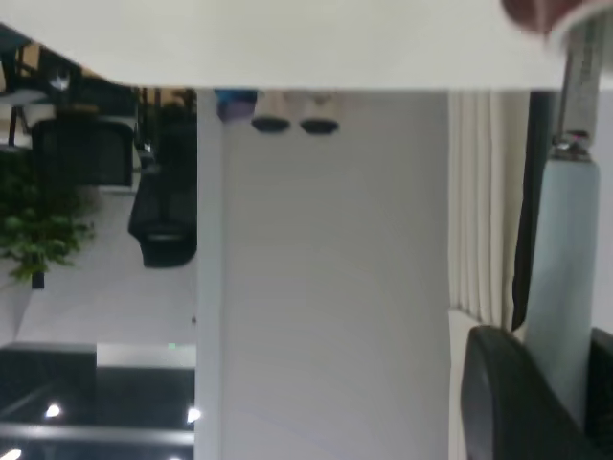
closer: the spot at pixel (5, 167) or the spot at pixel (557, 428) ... the spot at pixel (557, 428)
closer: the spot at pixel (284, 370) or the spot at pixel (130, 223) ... the spot at pixel (284, 370)
